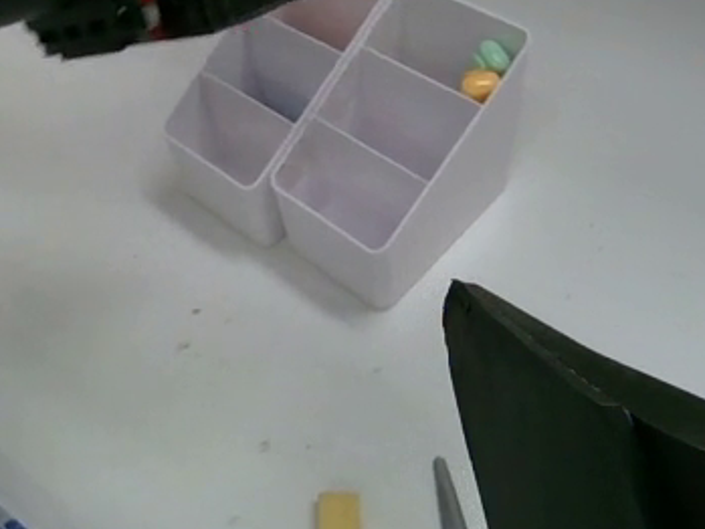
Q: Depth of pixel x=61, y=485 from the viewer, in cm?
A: Roughly 47.9 cm.
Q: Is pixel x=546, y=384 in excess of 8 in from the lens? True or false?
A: false
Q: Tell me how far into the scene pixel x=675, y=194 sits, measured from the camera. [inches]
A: Pixel x=675, y=194 sits about 22.1 in away.
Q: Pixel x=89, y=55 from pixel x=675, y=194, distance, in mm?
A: Estimated: 408 mm.
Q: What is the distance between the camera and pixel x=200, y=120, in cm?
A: 56.7 cm from the camera.
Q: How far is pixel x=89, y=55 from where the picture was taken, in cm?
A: Somewhere near 31.3 cm.
